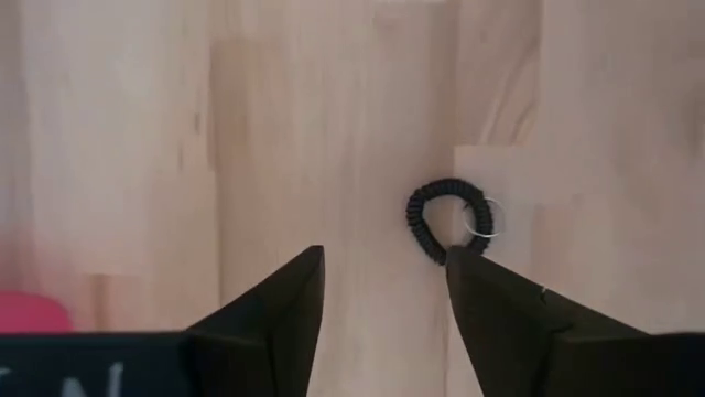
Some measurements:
<question>The black spring keychain at (452,186) right of the gripper? (yes/no)</question>
<answer>Yes</answer>
<question>Along the approach vector, what's the offset from the TCP to the black spring keychain at (452,186)?</question>
<answer>9.6 cm</answer>
